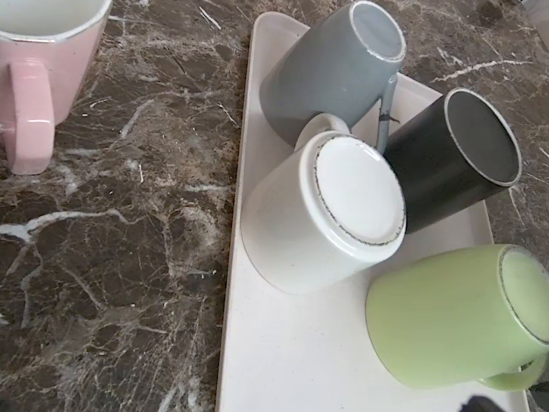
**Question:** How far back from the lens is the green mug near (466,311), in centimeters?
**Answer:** 28.0 centimeters

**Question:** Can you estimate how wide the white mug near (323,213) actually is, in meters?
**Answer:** 0.107 meters

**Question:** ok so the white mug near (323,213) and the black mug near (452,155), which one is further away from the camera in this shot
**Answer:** the black mug

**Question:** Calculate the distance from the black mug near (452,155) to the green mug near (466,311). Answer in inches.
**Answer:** 4.0 inches

